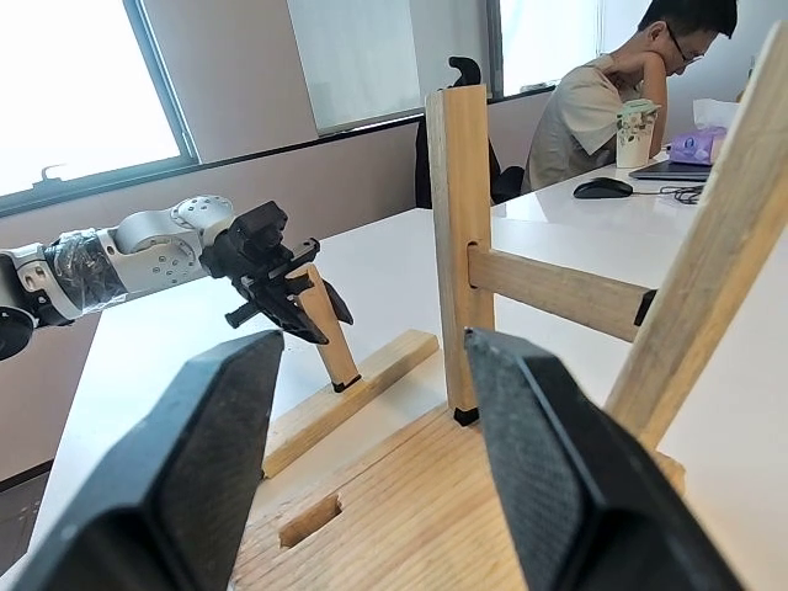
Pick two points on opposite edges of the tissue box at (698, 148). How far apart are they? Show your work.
Real size ≈ 6.9 cm
Edge pixels: (698, 131), (698, 164)
Size in pixels = 164 - 131 = 33 px
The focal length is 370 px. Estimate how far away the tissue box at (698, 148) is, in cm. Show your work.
Distance from the camera = focal length · real size / size in pixels = 370 · 6.9 / 33 = 77.4 cm
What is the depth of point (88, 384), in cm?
47.1
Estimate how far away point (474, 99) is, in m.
0.212
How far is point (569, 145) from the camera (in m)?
1.028
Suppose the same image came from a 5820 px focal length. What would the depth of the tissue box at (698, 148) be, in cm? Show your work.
Distance from the camera = focal length · real size / size in pixels = 5820 · 6.9 / 33 = 1216.9 cm
